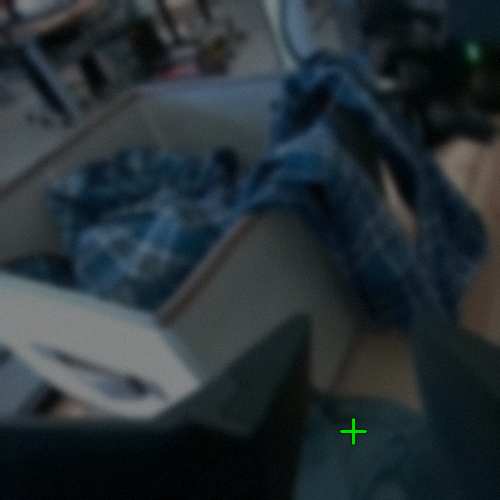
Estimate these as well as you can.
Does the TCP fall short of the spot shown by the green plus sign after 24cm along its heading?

no

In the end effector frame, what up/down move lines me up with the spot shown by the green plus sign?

down by 14.6cm

